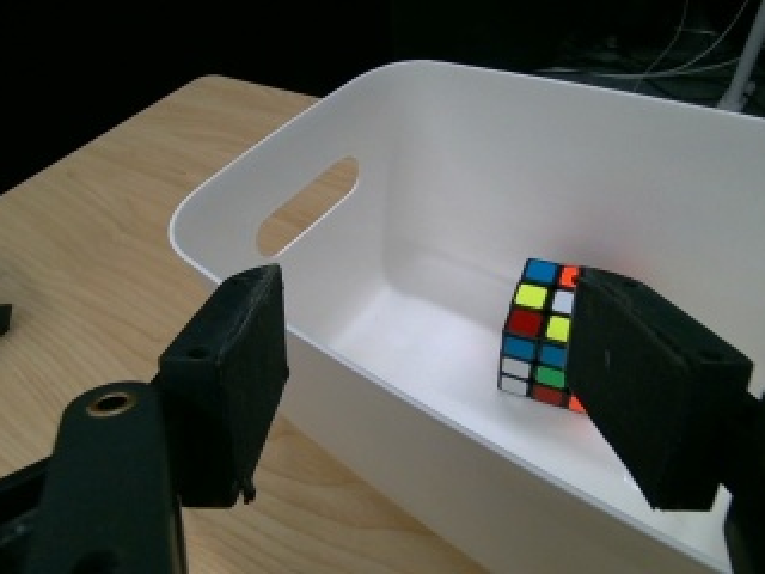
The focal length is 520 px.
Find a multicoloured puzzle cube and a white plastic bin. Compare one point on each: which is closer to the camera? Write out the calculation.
Multicoloured puzzle cube: pixel (539, 324), depth: about 26.2 cm
White plastic bin: pixel (720, 204), depth: about 23.8 cm
Depths: 23.8 < 26.2
Answer: white plastic bin
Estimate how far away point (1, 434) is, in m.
0.343
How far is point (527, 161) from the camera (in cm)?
29.2
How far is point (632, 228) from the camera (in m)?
0.273
